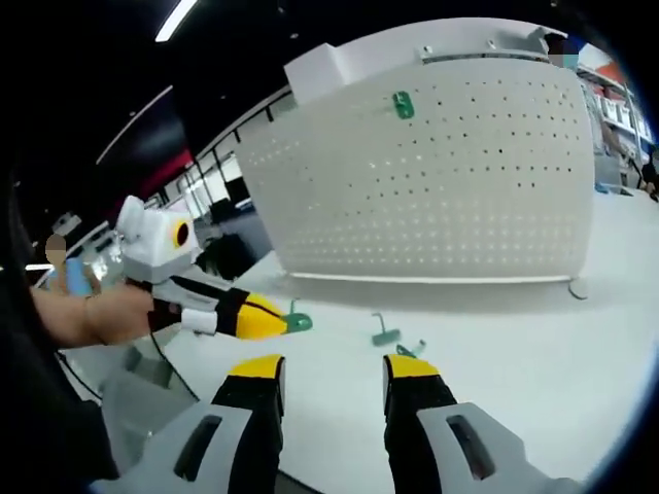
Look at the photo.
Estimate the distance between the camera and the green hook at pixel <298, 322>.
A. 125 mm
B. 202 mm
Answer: B
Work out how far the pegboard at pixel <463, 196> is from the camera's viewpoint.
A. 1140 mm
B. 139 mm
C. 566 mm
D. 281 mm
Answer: D
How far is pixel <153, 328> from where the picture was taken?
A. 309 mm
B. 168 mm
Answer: B
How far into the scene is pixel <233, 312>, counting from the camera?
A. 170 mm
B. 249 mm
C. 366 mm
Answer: A
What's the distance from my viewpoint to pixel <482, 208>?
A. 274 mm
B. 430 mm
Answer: A
